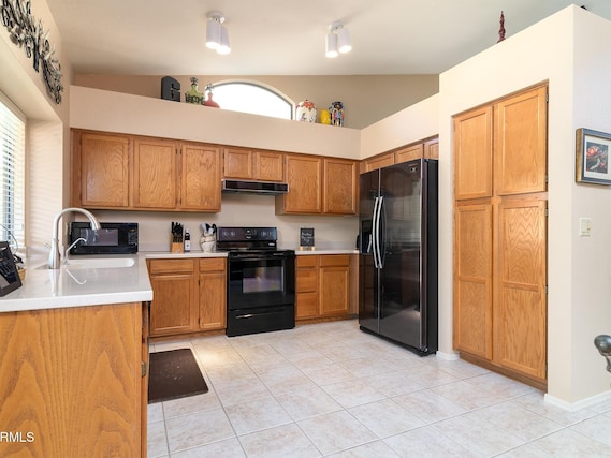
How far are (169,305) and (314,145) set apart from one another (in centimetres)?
256

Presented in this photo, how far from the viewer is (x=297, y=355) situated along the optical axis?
121 inches

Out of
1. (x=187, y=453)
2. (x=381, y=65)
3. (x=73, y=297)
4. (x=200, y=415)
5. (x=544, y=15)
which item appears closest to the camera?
(x=73, y=297)

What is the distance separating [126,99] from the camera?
137 inches

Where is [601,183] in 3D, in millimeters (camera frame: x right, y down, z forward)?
(1952, -297, 2277)

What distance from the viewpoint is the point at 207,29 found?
284 cm

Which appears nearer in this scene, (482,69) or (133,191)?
(482,69)

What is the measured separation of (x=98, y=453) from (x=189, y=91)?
3.67 metres

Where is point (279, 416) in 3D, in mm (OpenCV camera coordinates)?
(-157, 1136, 2060)

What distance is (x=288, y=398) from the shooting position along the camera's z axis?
89.9 inches

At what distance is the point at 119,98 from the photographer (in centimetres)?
345

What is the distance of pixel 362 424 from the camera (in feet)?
6.50

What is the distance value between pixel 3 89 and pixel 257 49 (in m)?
2.27

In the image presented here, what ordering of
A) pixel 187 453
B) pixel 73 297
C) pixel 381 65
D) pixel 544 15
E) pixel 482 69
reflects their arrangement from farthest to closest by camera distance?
1. pixel 381 65
2. pixel 544 15
3. pixel 482 69
4. pixel 187 453
5. pixel 73 297

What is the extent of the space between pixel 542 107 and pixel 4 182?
148 inches

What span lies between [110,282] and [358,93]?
4490 millimetres

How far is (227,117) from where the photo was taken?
3931 millimetres

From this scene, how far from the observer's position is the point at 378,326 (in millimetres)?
3568

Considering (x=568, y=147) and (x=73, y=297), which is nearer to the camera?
(x=73, y=297)

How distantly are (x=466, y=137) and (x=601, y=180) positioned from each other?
0.99 meters

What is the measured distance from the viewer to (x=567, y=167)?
221 centimetres

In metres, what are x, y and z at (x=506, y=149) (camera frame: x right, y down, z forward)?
(1.52, -0.60, 2.60)

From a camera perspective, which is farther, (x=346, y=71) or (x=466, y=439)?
(x=346, y=71)
